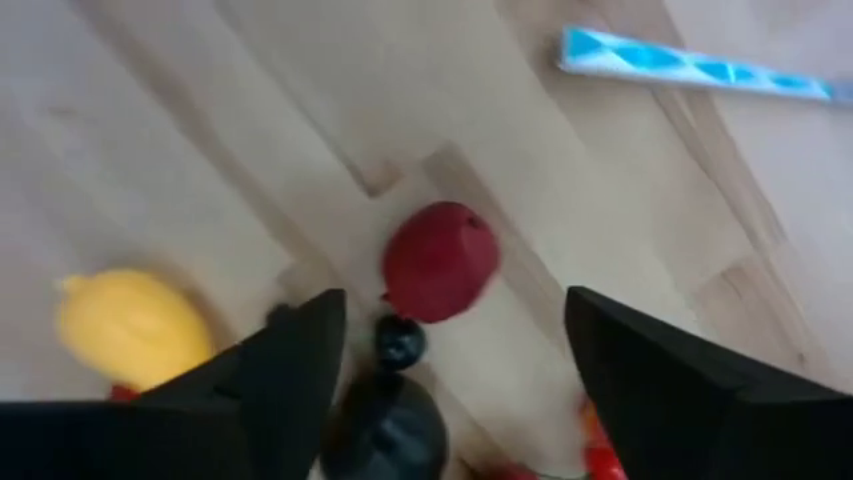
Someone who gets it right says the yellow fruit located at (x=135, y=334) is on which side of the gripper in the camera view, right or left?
left

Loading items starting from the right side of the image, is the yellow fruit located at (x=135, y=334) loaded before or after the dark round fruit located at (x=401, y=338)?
after

